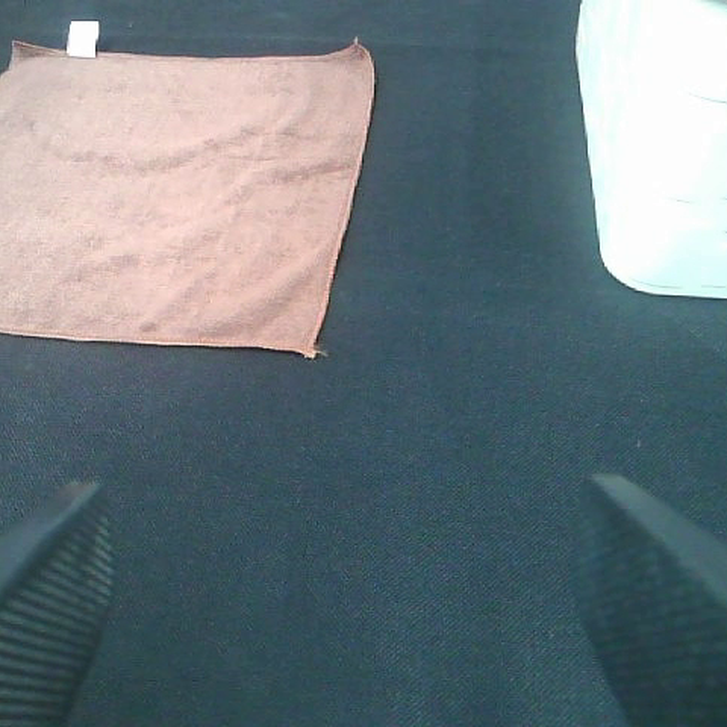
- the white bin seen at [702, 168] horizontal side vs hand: Right
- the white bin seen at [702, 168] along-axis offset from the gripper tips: 28.7 centimeters
